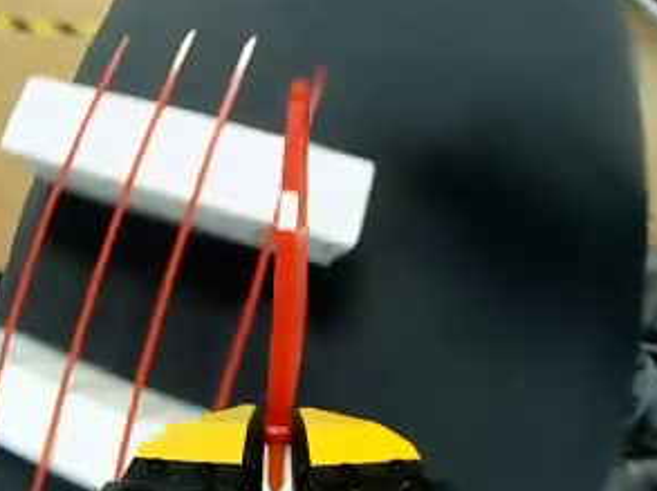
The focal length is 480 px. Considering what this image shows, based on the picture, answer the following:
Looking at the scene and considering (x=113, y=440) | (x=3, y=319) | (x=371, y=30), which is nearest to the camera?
(x=113, y=440)

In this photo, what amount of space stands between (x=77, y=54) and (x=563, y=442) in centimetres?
149.0

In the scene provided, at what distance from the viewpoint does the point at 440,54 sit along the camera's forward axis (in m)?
0.494

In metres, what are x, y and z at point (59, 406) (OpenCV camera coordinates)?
(-0.175, 0.112, 0.267)

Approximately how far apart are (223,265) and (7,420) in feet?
0.745

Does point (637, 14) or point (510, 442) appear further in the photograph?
point (637, 14)

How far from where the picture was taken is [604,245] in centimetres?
49.0

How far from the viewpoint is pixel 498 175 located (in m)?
0.479

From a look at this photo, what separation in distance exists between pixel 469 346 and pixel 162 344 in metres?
0.285

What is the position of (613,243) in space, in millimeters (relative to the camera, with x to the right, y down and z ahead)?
(339, 4, 493)

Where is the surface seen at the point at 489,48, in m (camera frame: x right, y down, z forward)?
(0.197, -0.230, 0.509)

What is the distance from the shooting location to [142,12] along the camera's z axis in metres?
0.444

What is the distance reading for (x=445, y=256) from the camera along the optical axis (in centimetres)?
45.3

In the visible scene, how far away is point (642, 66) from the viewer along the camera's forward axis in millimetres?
1625

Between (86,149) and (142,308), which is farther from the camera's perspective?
(142,308)

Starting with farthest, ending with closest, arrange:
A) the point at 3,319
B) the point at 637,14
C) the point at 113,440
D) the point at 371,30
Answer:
the point at 637,14 → the point at 371,30 → the point at 3,319 → the point at 113,440

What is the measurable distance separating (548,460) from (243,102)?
19.41 inches

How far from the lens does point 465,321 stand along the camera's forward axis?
44.5 cm

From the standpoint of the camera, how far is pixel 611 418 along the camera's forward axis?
45.7cm

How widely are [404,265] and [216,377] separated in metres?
0.200

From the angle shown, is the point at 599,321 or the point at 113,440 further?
the point at 599,321

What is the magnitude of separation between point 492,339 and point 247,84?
351 mm

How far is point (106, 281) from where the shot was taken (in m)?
0.396
